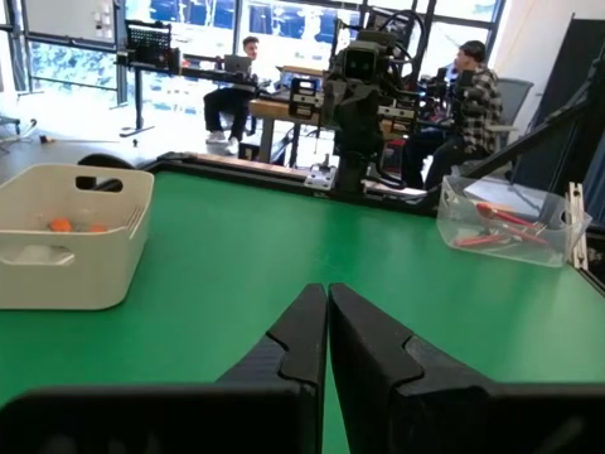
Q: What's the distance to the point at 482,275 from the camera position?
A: about 0.55 m
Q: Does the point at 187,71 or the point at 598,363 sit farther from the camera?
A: the point at 187,71
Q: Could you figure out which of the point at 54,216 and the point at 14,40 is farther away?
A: the point at 14,40
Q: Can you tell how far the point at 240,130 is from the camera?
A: about 3.53 m
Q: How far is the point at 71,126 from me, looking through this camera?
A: about 4.07 m
